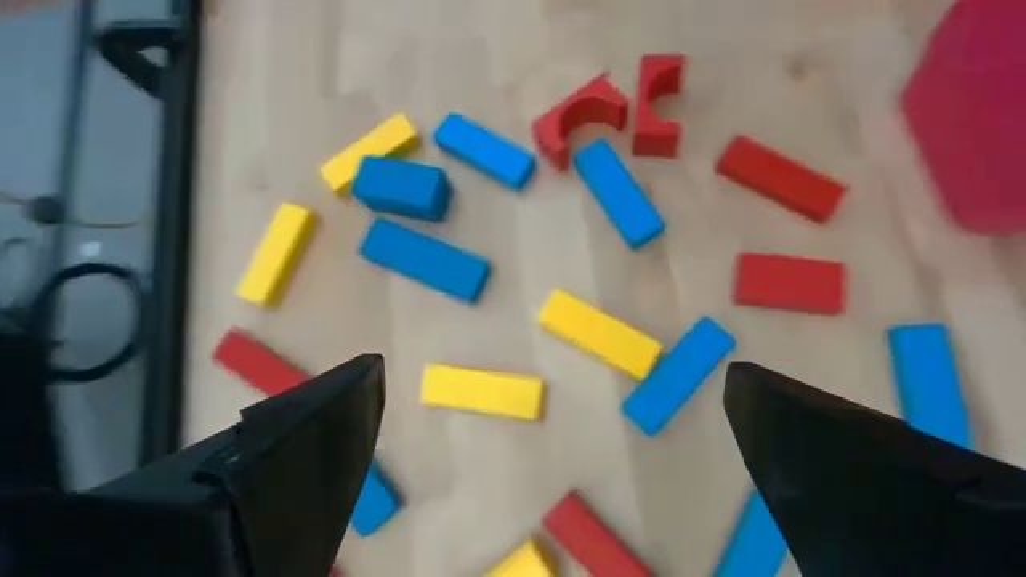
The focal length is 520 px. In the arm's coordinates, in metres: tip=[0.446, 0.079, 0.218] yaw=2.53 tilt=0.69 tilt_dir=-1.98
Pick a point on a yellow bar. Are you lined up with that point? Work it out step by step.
Yellow bar: pixel (529, 552)
Where the gripper would land, going straight down: (593, 439)
Gap right in the image ≈ -0.037 m
Gap up in the image ≈ -0.062 m
Image right, in the arm's axes = (cos(yaw), sin(yaw)) = (cos(2.53), sin(2.53)) = (-0.819, 0.574)
Image up, in the arm's axes = (-sin(yaw), cos(yaw)) = (-0.574, -0.819)
Move = gap right × image right + gap up × image up = -0.037 × (-0.819, 0.574) + (-0.062) × (-0.574, -0.819) = (0.066, 0.030) m
New position = tip + move = (0.446, 0.079) + (0.066, 0.030) = (0.512, 0.109) m
Length of the move = √(0.066² + 0.030²) = 0.072 m
Lined up (within 0.02 m)? 0.072 ≥ 0.02, so no
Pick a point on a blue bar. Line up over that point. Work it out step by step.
Blue bar: pixel (632, 213)
Where the gripper would land, going straight down: (593, 439)
Gap right in the image ≈ 0.032 m
Gap up in the image ≈ 0.139 m
Image right, in the arm's axes = (cos(yaw), sin(yaw)) = (cos(2.53), sin(2.53)) = (-0.819, 0.574)
Image up, in the arm's axes = (-sin(yaw), cos(yaw)) = (-0.574, -0.819)
Move = gap right × image right + gap up × image up = 0.032 × (-0.819, 0.574) + 0.139 × (-0.574, -0.819) = (-0.106, -0.095) m
New position = tip + move = (0.446, 0.079) + (-0.106, -0.095) = (0.340, -0.016) m
Length of the move = √((-0.106)² + (-0.095)²) = 0.142 m
Lined up to begin with (within 0.02 m)? 0.142 ≥ 0.02, so no
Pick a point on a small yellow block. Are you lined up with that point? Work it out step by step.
Small yellow block: pixel (390, 141)
Where the gripper would land, going straight down: (593, 439)
Gap right in the image ≈ -0.137 m
Gap up in the image ≈ 0.209 m
Image right, in the arm's axes = (cos(yaw), sin(yaw)) = (cos(2.53), sin(2.53)) = (-0.819, 0.574)
Image up, in the arm's axes = (-sin(yaw), cos(yaw)) = (-0.574, -0.819)
Move = gap right × image right + gap up × image up = -0.137 × (-0.819, 0.574) + 0.209 × (-0.574, -0.819) = (-0.008, -0.250) m
New position = tip + move = (0.446, 0.079) + (-0.008, -0.250) = (0.438, -0.171) m
Length of the move = √((-0.008)² + (-0.250)²) = 0.250 m
Lined up (within 0.02 m)? 0.250 ≥ 0.02, so no
